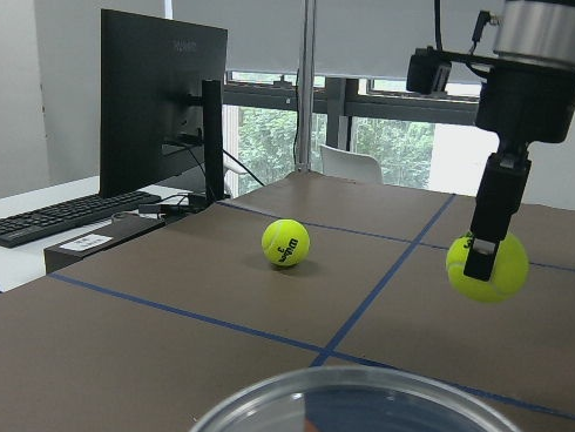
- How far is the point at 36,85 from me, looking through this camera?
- ~210.7 cm.
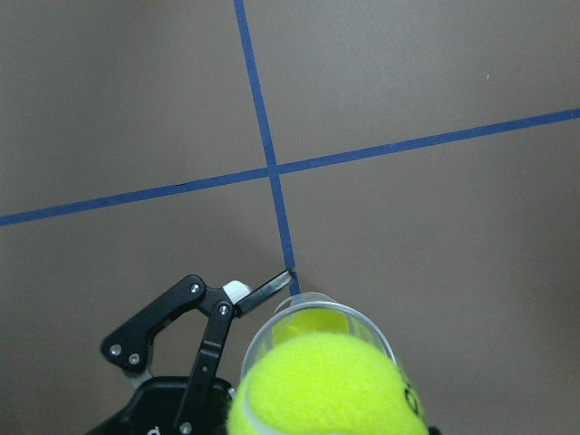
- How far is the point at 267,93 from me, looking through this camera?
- ~43.7 cm.
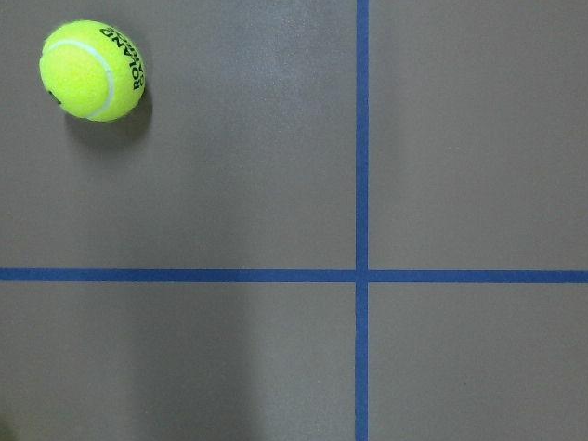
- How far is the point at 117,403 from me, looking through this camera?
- ~33.2 cm.
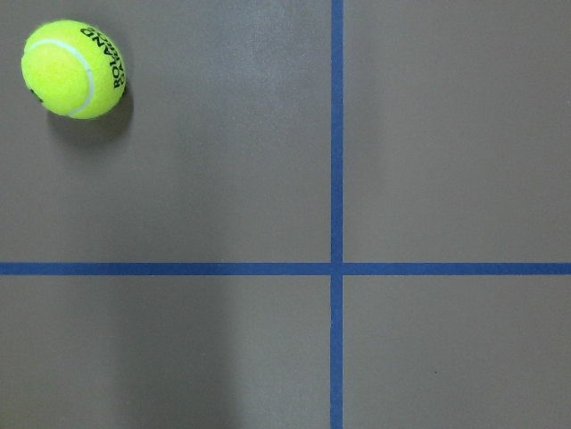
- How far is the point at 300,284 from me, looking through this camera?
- ~33.8 cm.
